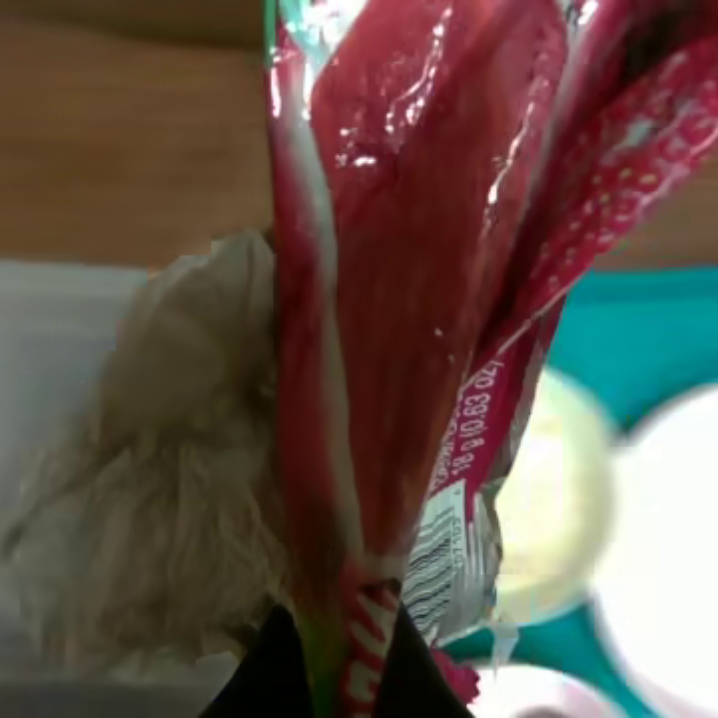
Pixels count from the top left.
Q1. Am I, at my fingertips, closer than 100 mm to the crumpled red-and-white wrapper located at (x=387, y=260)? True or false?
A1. True.

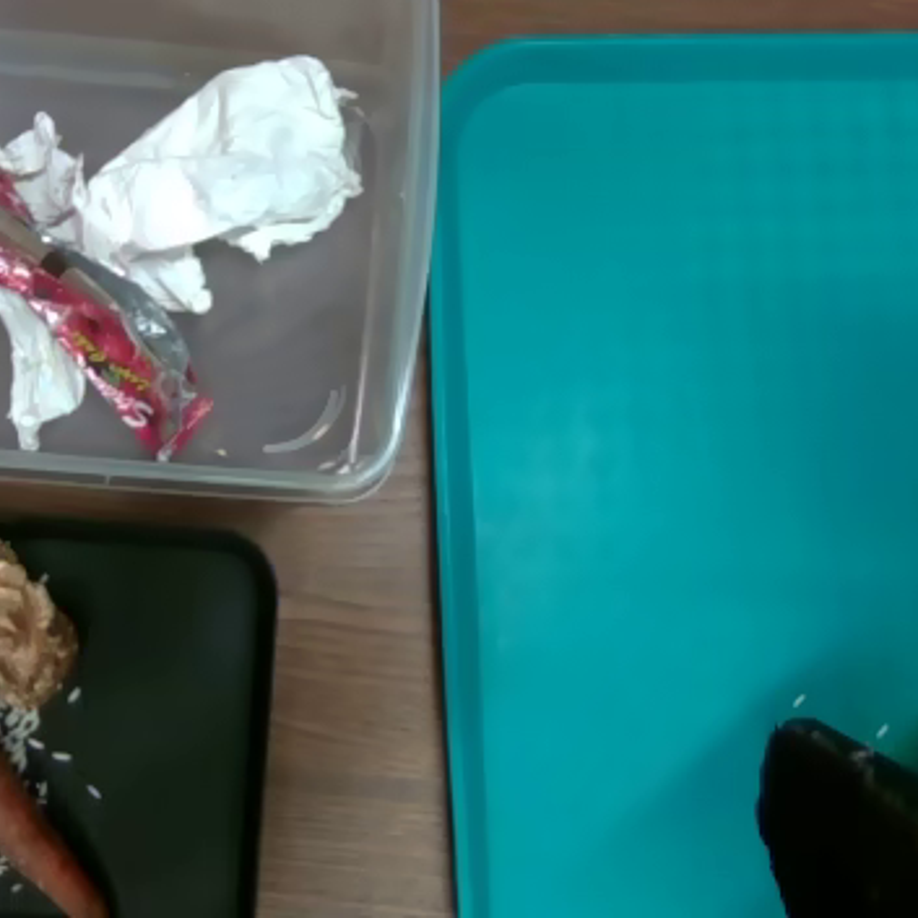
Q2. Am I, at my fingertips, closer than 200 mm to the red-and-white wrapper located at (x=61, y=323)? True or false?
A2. False.

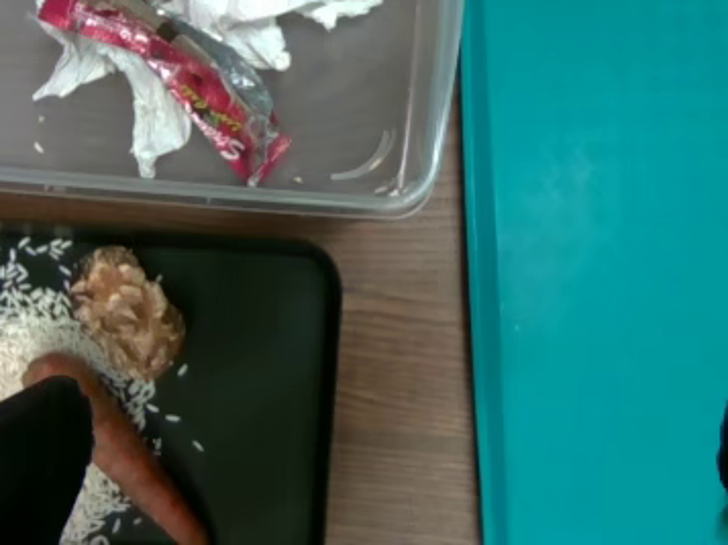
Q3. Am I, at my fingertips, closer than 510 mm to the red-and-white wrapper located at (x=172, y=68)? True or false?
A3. True.

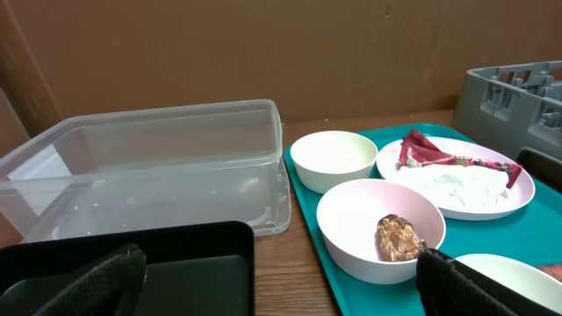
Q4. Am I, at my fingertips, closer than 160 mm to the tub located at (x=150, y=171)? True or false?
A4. False.

